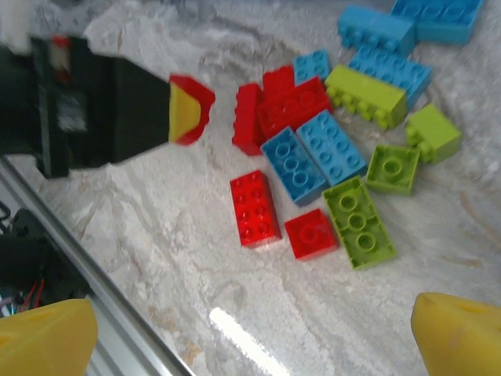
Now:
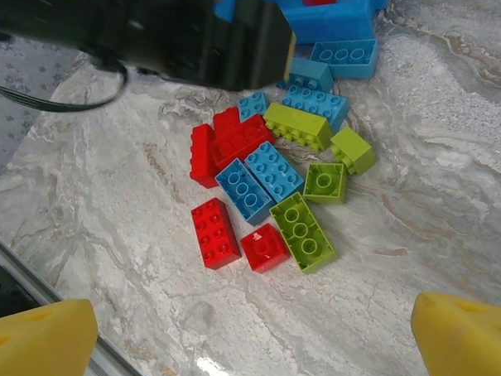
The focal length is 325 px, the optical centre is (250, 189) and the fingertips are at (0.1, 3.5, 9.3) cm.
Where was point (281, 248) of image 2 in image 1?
[330, 238]
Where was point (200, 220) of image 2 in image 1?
[240, 193]
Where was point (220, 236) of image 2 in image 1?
[261, 214]
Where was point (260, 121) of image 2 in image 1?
[320, 86]
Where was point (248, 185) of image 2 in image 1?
[299, 160]
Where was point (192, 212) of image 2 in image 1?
[231, 183]
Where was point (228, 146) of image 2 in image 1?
[278, 111]
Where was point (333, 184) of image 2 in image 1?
[402, 172]
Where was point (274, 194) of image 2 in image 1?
[329, 175]
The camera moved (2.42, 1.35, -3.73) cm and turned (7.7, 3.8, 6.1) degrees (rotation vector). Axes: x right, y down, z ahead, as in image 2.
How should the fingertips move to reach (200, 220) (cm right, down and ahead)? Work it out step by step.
In image 1: (240, 193)
Lens distortion: small
With the camera's turn undone = (240, 193) rotated by (-7.7, -3.8, -6.1) degrees = (221, 239)
Parallax in x = 221 - 200 = 21 px
Pixels from centre = 221 - 250 = -29 px
Depth = (focal length · move right - pixels from centre · move ahead) / parallax = (325 · 2.42 - (-29) · (-3.73)) / 21 = (786.5 - 108.17) / 21 = 678.33 / 21 = 32.3 cm
Right of the camera = (x - centre x) · depth / focal length = (200 - 250) · 32.3 / 325 = -5.0 cm
Down from the camera = (y - centre y) · depth / focal length = (220 - 189) · 32.3 / 325 = 3.1 cm
From the fingertips = (right, down, depth) - fingertips = (-5.0, 3.1, 32.3) - (0.1, 3.5, 9.3) = (-5.1, -0.4, 23.0) cm
Is that point where the fingertips would close? no
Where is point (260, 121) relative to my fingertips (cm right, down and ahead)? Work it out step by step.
In image 1: (320, 86)
Lens distortion: small
With the camera's turn undone = (320, 86) rotated by (-7.7, -3.8, -6.1) degrees = (287, 128)
Parallax in x = 287 - 260 = 27 px
Pixels from centre = 287 - 250 = 37 px
Depth = (focal length · move right - pixels from centre · move ahead) / parallax = (325 · 2.42 - 37 · (-3.73)) / 27 = (786.5 - (-138.01)) / 27 = 924.51 / 27 = 34.2 cm
Right of the camera = (x - centre x) · depth / focal length = (260 - 250) · 34.2 / 325 = 1.1 cm
Down from the camera = (y - centre y) · depth / focal length = (121 - 189) · 34.2 / 325 = -7.2 cm
From the fingertips = (right, down, depth) - fingertips = (1.1, -7.2, 34.2) - (0.1, 3.5, 9.3) = (1.0, -10.7, 24.9) cm
Is that point where the fingertips would close? no
